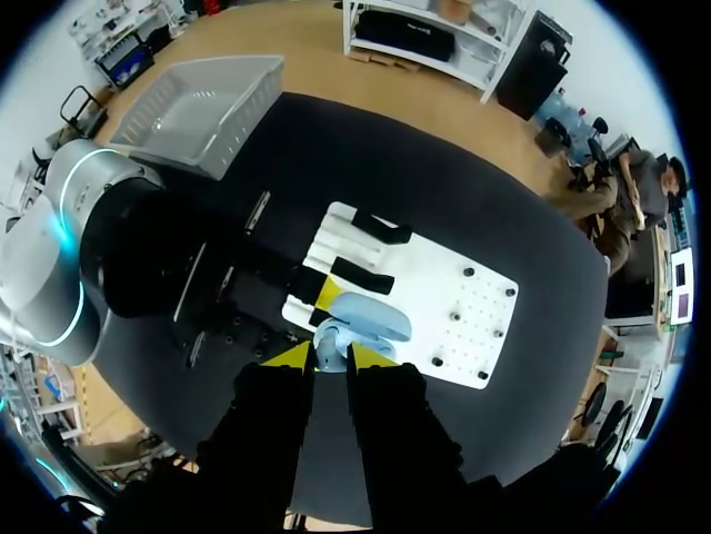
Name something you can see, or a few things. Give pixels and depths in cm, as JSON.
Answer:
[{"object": "case", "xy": [372, 317], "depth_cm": 11.8}]

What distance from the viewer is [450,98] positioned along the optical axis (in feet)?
4.100

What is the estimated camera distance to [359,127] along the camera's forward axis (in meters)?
0.328

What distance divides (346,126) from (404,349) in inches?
13.07

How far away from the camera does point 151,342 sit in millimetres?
264

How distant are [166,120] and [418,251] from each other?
1.889 feet

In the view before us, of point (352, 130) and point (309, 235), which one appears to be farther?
point (352, 130)

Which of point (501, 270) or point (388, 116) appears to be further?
point (388, 116)

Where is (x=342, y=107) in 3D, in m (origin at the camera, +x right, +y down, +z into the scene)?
(0.004, -0.257, 0.338)

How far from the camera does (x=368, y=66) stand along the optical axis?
1.314 meters

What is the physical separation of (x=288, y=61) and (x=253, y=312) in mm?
1974

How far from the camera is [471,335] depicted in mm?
263

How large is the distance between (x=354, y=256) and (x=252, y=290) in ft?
0.442

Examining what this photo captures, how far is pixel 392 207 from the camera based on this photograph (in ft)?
0.985

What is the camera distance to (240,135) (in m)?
0.301

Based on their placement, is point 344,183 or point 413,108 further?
point 413,108

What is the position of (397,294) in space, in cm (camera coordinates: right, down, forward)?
(6.8, 4.1, 27.3)

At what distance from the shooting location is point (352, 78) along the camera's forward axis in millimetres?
1284
